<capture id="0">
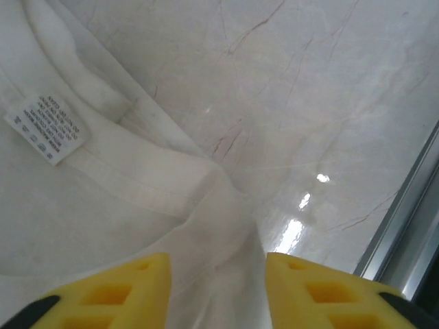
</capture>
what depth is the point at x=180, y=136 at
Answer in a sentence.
It's roughly 5.7 inches from the lens.
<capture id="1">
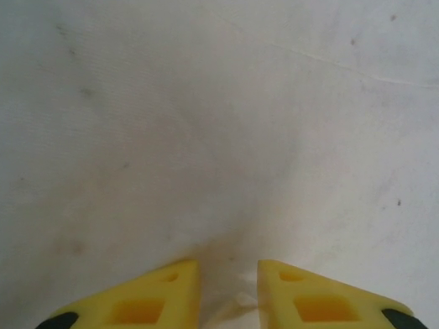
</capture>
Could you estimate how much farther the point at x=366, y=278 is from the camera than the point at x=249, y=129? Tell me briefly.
Roughly 0.8 inches farther from the camera.
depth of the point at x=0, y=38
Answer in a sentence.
The camera is 2.9 inches from the point at x=0, y=38.
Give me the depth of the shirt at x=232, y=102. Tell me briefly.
About 3.7 inches from the camera.
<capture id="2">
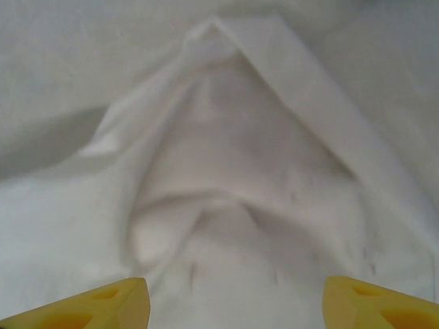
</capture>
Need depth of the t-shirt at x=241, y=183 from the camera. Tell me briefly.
Maybe 6.6 inches.
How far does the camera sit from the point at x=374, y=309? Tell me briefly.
About 2.6 inches.
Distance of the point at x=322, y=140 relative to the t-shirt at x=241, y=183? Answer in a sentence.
The distance is about 2.0 inches.
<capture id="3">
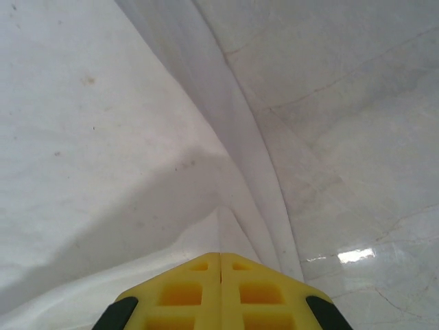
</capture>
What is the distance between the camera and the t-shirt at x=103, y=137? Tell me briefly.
6.2 inches, roughly.
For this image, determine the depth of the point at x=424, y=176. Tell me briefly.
5.0 inches from the camera.
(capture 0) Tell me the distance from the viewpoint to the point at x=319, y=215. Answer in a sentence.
It's roughly 5.7 inches from the lens.
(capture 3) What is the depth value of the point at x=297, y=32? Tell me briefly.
About 4.9 inches.
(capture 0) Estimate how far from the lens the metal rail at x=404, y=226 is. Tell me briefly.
Somewhere near 5.8 inches.
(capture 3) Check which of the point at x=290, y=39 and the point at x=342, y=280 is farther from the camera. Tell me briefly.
The point at x=342, y=280, by depth.
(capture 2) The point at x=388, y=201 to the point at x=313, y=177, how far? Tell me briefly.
Around 1.6 inches, point to point.
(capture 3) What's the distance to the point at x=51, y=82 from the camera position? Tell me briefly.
About 6.1 inches from the camera.
